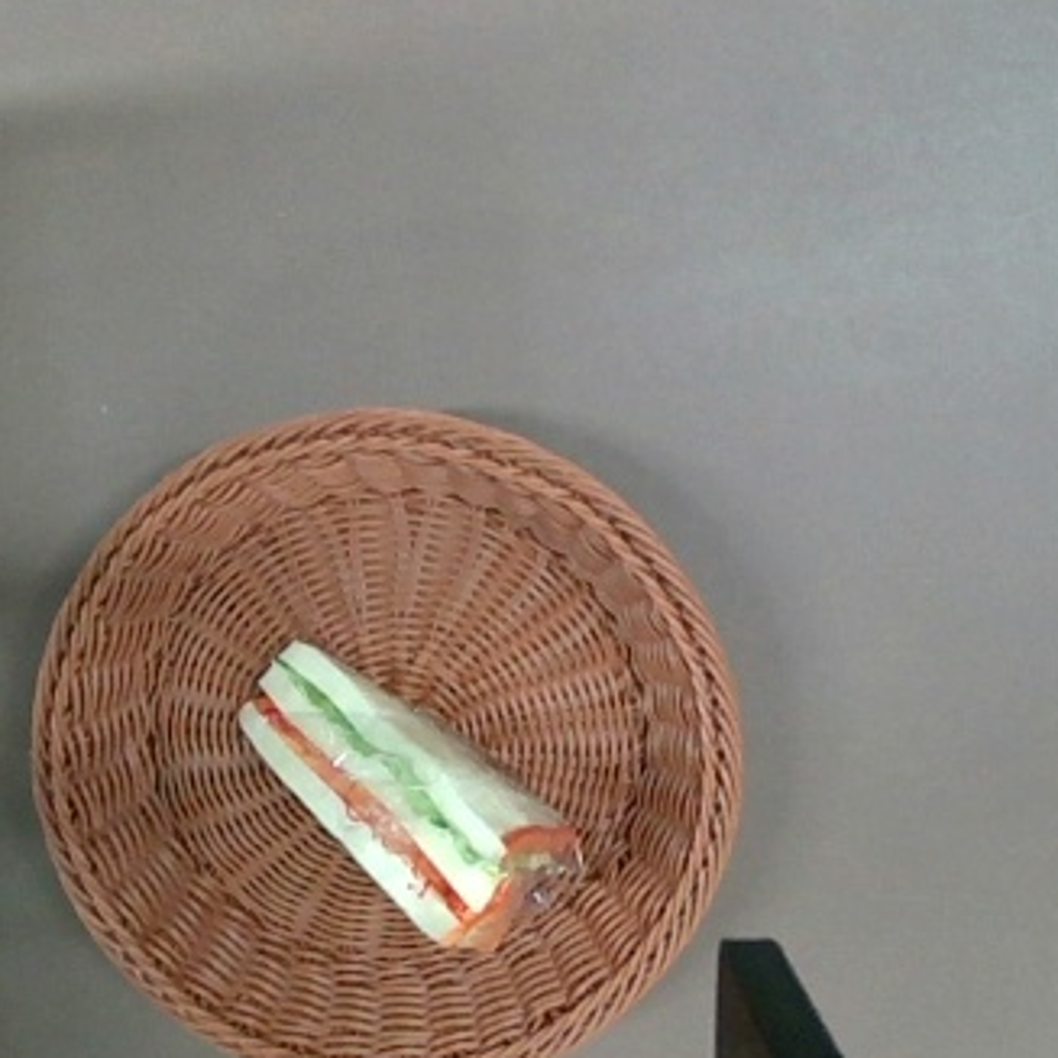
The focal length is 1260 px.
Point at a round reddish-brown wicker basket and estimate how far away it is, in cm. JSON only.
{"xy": [173, 888], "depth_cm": 55.6}
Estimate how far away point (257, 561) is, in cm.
54.5
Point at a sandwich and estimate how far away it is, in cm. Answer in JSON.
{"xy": [409, 797], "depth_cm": 47.6}
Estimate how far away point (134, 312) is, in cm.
54.6
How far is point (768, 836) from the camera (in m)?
0.575
